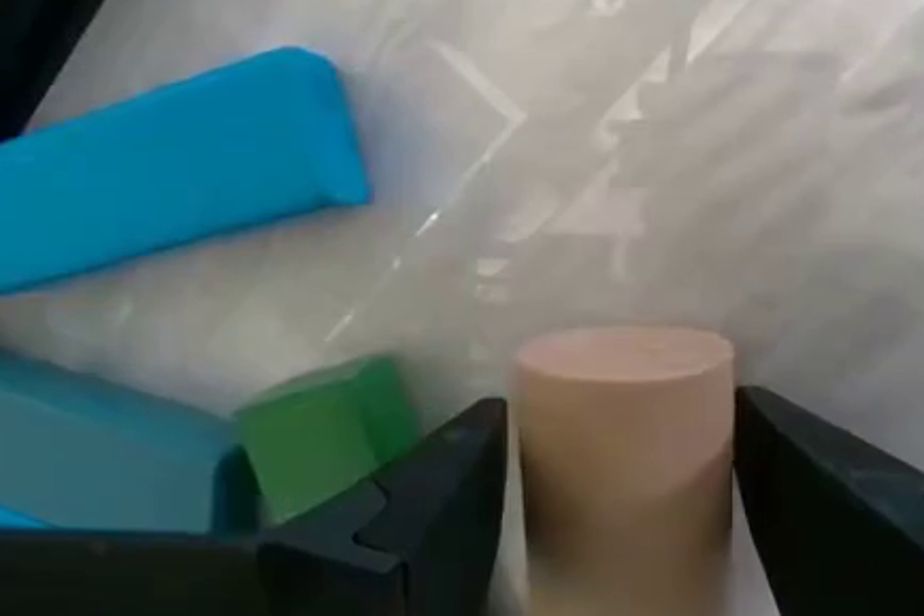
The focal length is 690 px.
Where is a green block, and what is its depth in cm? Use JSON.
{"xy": [326, 433], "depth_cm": 11.0}
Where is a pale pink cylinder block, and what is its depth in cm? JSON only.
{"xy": [624, 446], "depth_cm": 8.7}
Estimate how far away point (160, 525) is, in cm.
11.9
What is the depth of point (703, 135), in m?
0.103
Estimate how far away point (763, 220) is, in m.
0.104
